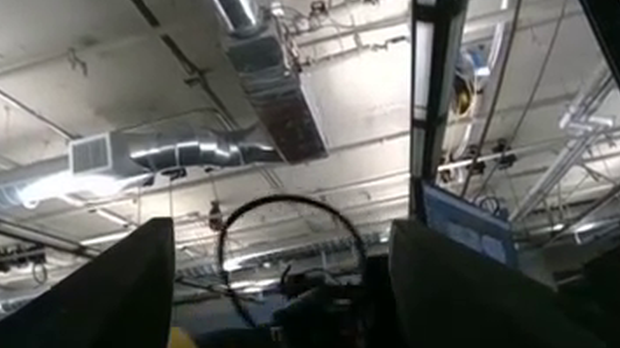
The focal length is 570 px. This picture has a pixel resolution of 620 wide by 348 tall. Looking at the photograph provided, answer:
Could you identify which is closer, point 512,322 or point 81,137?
point 512,322

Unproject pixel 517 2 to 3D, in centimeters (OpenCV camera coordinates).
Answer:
(95.8, -80.6, 275.8)

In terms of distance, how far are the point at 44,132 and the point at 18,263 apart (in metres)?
1.886

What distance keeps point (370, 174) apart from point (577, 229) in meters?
1.697

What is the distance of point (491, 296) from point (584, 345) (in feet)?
0.045

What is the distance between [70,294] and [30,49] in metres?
2.699

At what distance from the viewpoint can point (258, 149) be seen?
3.430 m

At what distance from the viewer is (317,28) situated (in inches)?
103.63

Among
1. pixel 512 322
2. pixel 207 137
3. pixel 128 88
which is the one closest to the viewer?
pixel 512 322

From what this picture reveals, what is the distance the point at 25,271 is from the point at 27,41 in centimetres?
271.6

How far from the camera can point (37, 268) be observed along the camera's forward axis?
174.32 inches

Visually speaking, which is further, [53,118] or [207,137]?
[207,137]

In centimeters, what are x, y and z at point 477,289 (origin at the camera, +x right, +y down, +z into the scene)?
(2.2, 1.5, 8.0)

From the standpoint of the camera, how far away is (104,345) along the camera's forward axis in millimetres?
63

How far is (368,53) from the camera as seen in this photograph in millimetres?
2875

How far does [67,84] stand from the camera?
8.883ft

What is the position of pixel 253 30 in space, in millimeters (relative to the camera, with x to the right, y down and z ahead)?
(-235, -581, 2262)

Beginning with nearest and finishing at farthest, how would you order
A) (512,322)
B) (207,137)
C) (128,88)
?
(512,322), (128,88), (207,137)

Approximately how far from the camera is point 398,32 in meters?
2.783

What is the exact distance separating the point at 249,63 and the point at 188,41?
0.417 metres

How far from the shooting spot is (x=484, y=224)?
142.4 cm

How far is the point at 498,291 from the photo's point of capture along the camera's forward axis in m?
0.079
